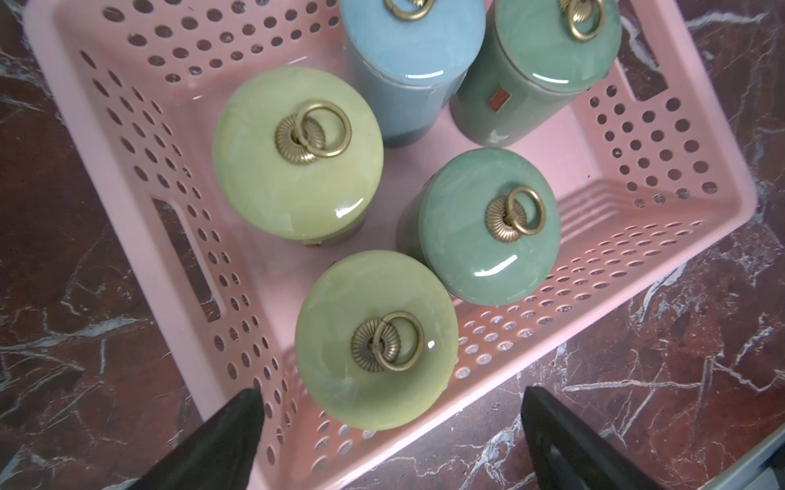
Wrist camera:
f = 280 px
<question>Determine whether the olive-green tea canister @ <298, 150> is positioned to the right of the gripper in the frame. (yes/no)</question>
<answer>No.</answer>
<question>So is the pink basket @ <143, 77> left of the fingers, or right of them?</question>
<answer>Left.</answer>
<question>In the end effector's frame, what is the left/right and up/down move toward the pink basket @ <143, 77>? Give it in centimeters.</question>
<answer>Left: 16 cm and up: 10 cm.</answer>
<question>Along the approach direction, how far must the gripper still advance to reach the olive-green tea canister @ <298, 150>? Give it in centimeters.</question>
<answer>6 cm.</answer>
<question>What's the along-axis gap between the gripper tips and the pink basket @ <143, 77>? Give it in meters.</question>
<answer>0.14 m.</answer>
